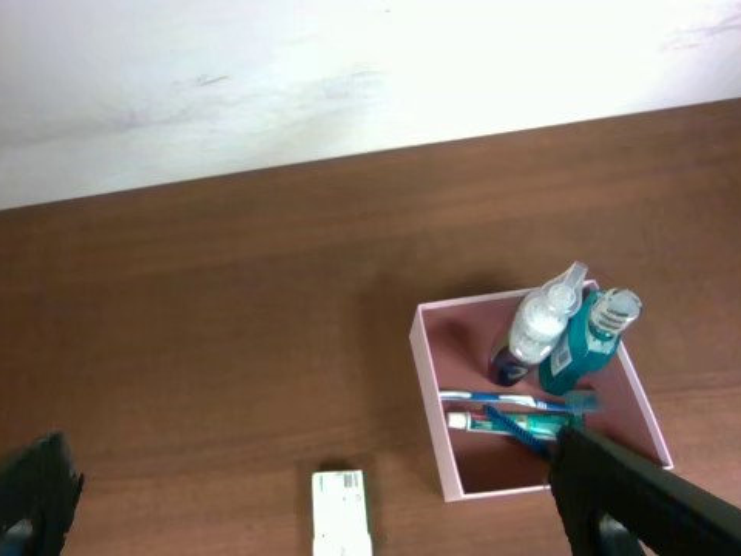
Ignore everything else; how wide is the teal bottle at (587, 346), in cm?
5 cm
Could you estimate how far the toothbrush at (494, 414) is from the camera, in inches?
22 in
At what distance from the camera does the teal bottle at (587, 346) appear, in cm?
46 cm
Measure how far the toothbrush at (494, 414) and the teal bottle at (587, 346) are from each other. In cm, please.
14 cm
